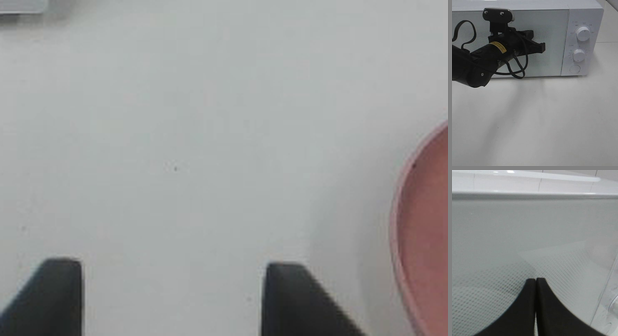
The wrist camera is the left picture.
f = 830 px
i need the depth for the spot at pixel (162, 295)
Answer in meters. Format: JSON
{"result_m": 0.367}
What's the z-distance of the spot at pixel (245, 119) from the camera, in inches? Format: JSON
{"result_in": 17.0}
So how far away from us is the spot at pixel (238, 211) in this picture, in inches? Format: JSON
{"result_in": 15.6}
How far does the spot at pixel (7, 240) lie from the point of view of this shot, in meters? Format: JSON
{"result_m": 0.381}
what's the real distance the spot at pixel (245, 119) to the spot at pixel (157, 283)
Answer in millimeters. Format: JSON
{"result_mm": 106}
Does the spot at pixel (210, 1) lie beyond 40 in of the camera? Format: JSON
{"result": false}
